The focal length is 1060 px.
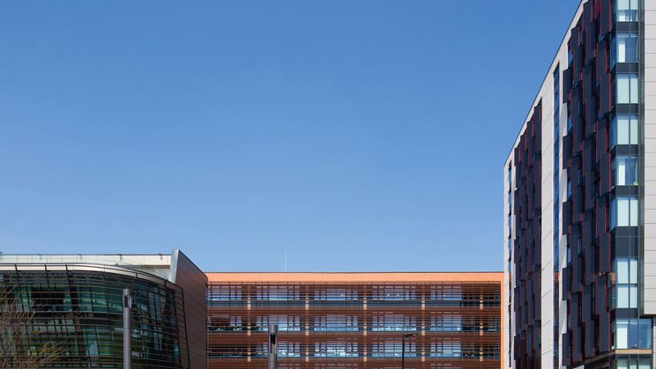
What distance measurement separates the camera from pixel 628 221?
78026 millimetres

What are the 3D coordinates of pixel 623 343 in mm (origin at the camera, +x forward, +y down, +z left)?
(78303, 11846, -21953)

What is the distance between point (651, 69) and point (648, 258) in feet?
45.8

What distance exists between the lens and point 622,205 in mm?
78165

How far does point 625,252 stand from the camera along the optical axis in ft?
256

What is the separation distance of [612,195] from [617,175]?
5.28 feet

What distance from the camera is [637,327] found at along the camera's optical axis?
256 ft

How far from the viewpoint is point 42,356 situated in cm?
7488

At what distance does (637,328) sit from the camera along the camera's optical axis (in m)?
78.0

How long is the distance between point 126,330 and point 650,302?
5589 cm

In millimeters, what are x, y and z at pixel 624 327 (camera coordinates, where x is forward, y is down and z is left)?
(78191, 10586, -21983)

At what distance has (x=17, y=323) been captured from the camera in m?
79.0

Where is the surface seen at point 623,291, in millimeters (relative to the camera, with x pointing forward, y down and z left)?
(78221, 7908, -21918)

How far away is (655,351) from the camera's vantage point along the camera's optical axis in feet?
256

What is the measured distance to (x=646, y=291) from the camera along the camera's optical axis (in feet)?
253
